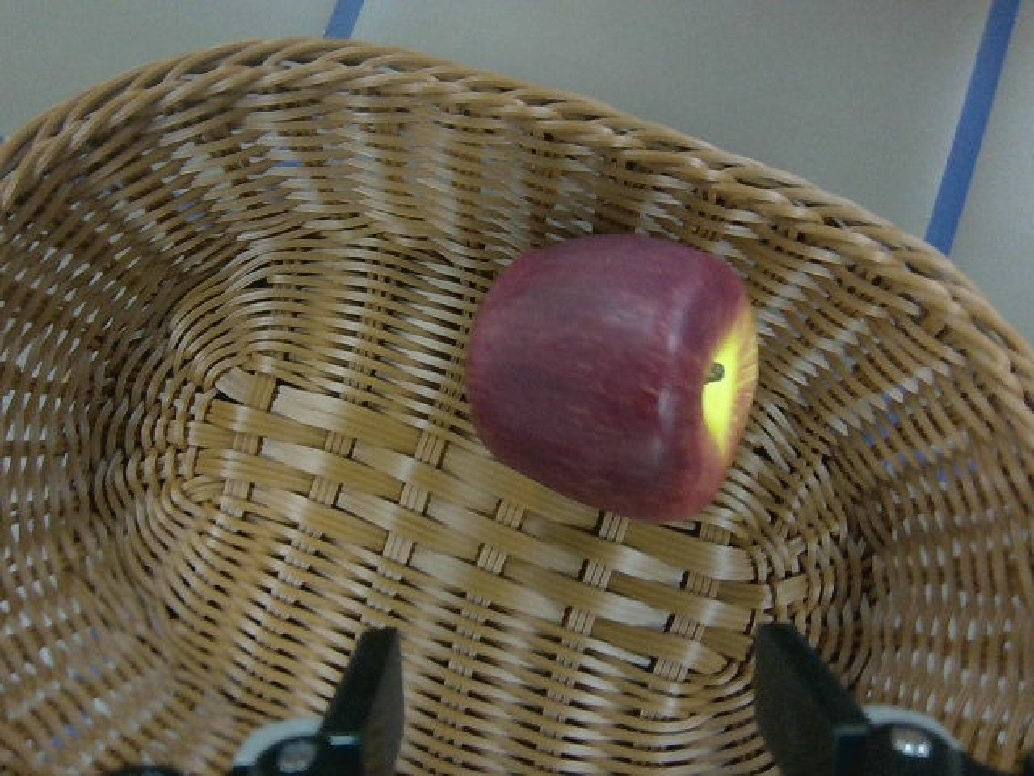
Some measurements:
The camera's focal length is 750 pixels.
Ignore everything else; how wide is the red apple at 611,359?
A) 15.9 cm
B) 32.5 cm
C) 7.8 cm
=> C)
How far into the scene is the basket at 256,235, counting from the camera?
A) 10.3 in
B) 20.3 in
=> A)
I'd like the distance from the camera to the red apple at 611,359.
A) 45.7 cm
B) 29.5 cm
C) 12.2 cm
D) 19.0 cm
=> D)
